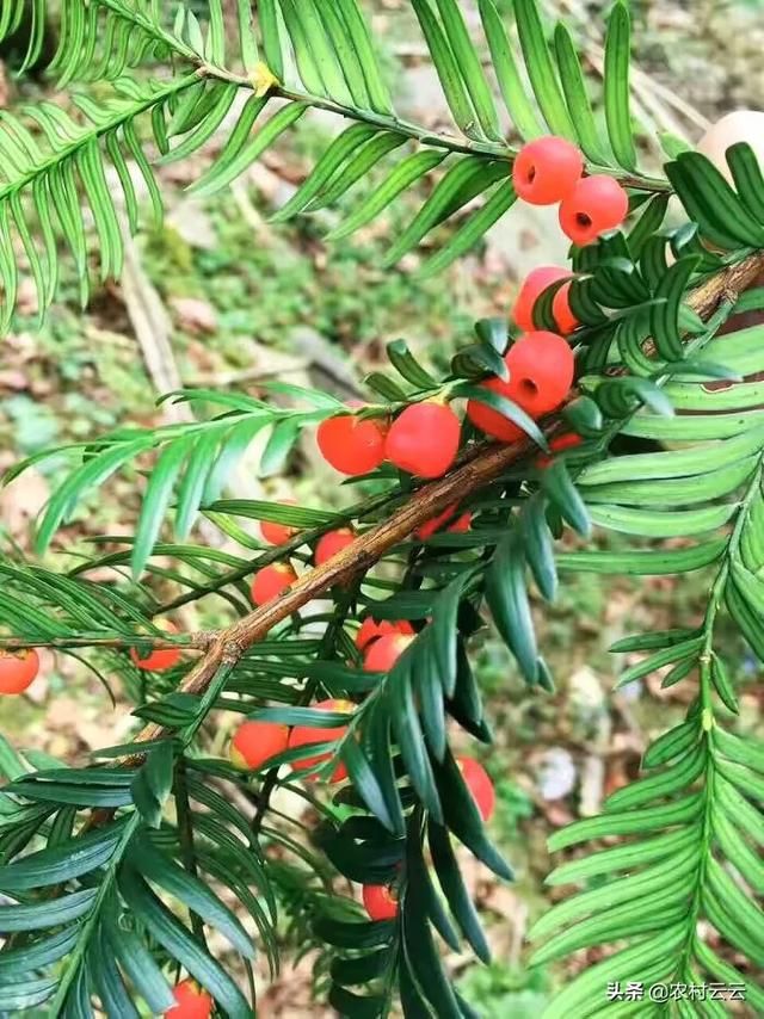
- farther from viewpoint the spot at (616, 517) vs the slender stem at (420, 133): the slender stem at (420, 133)
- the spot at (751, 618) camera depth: 6.6 in
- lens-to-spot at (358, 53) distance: 7.7 in
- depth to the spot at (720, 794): 6.7 in
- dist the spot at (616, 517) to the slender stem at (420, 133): 2.7 in
